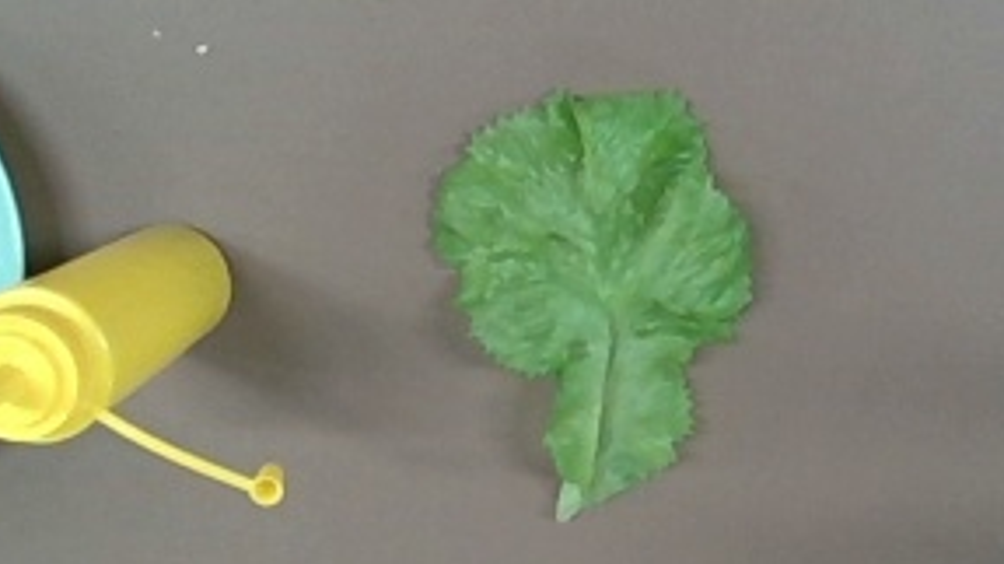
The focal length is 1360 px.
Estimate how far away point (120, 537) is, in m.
0.554
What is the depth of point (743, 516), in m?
0.551
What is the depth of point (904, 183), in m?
0.523
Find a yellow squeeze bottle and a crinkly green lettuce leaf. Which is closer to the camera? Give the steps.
Yellow squeeze bottle: pixel (61, 348), depth: about 38.8 cm
Crinkly green lettuce leaf: pixel (596, 246), depth: about 51.7 cm
Depths: 38.8 < 51.7
Answer: yellow squeeze bottle
